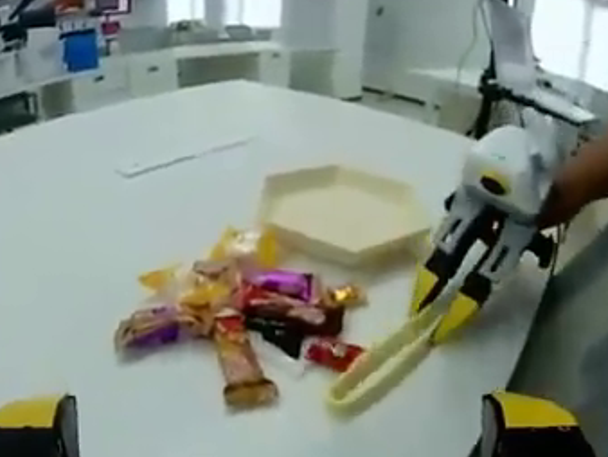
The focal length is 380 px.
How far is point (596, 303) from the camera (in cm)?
28.6
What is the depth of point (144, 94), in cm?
236.9
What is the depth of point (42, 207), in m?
0.487
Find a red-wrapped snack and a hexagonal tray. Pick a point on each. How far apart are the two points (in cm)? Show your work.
Red-wrapped snack: pixel (337, 355), depth ≈ 27.4 cm
Hexagonal tray: pixel (340, 215), depth ≈ 47.4 cm
Difference in the image plane ≈ 12.2 cm
Depth difference = 47.4 − 27.4 = 20.0 cm
Total distance = √(difference in the image plane² + depth difference²) = √(12.2² + 20.0²) = 23.4 cm
